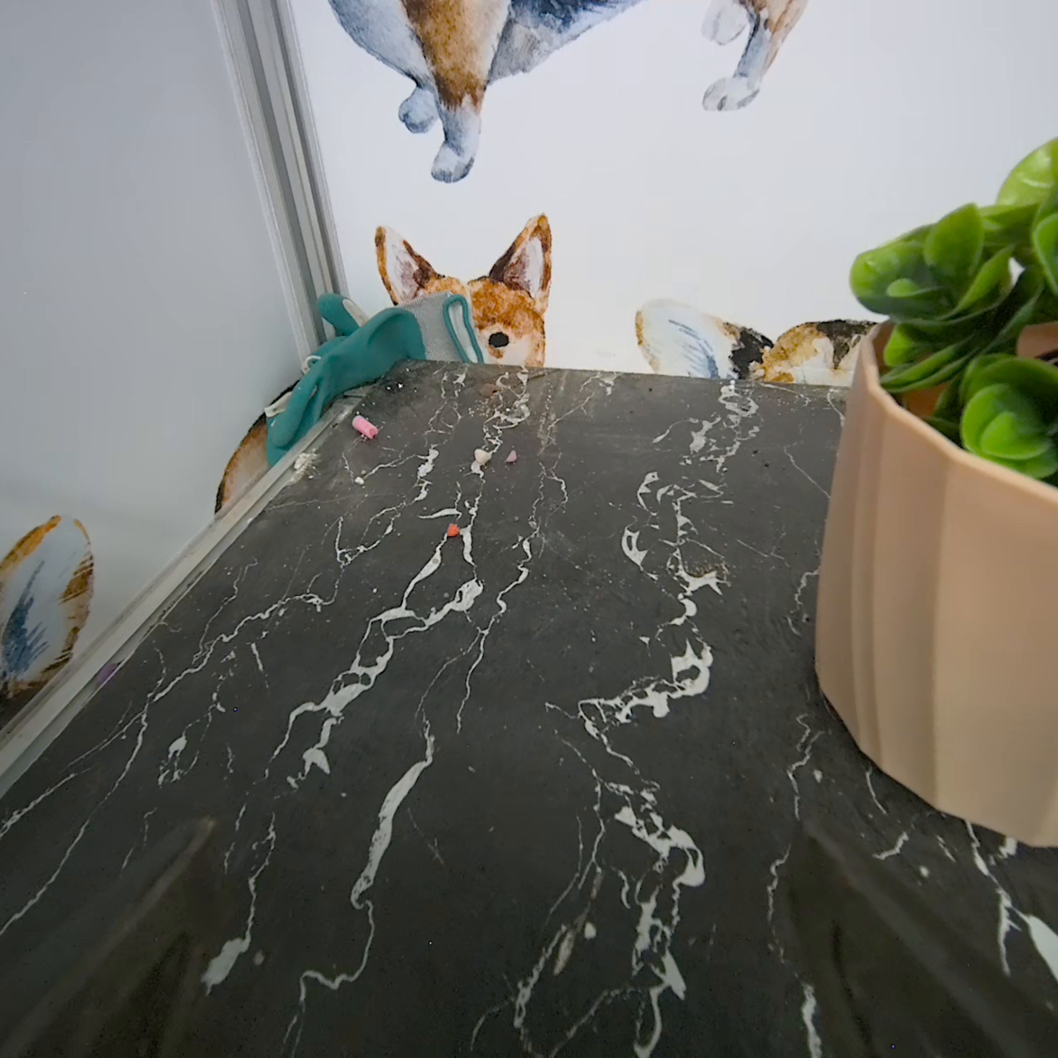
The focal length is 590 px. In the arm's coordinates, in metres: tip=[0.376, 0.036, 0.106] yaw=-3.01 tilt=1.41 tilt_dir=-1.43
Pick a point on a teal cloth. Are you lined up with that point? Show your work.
Teal cloth: at (368, 346)
Spot straight below the gripper: (528, 1056)
Error right in the image ≈ -0.117 m
Error up in the image ≈ 0.406 m
Image right, in the arm's axes = (cos(yaw), sin(yaw)) = (cos(-3.01), sin(-3.01)) = (-0.991, -0.131)
Image up, in the arm's axes = (-sin(yaw), cos(yaw)) = (0.131, -0.991)
Move = error right × image right + error up × image up = -0.117 × (-0.991, -0.131) + 0.406 × (0.131, -0.991) = (0.169, -0.387) m
New position = tip + move = (0.376, 0.036) + (0.169, -0.387) = (0.545, -0.351) m
Length of the move = √(0.169² + (-0.387)²) = 0.422 m
Lined up (within 0.02 m)? 0.422 ≥ 0.02, so no
